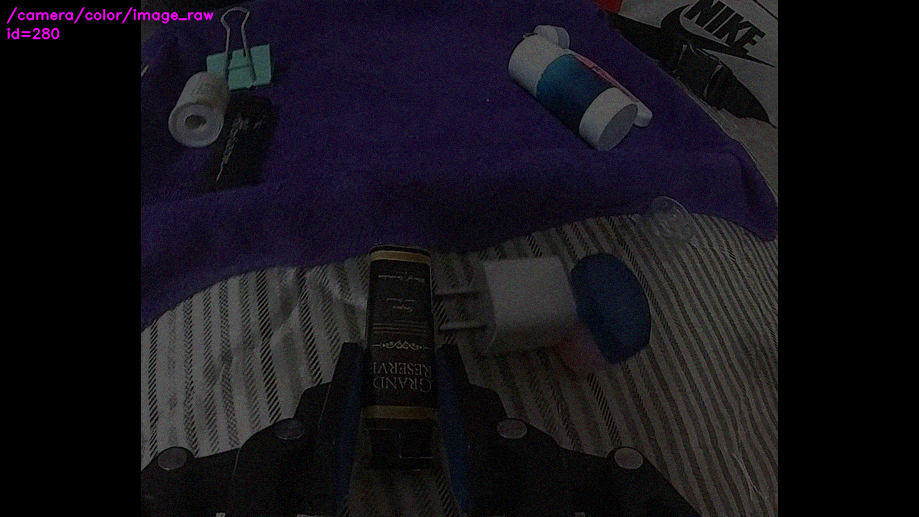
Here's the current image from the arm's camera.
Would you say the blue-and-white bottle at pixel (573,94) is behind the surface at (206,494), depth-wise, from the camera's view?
Yes
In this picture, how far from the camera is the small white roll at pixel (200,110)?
14.5 cm
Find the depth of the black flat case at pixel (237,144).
14.9 cm
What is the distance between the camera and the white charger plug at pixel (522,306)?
11.7 cm
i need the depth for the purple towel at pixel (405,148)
17.7 cm
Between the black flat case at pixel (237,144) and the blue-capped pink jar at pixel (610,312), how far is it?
16.4 cm
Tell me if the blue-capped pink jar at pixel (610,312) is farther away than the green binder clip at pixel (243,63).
No
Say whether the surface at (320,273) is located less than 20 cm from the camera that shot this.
Yes
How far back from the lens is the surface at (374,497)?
10.0 cm
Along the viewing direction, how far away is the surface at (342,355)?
10.9 cm
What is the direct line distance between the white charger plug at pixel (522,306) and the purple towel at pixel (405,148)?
10.0 cm
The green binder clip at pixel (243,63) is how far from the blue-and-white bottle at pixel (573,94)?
18.9 cm
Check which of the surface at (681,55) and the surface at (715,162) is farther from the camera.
The surface at (681,55)
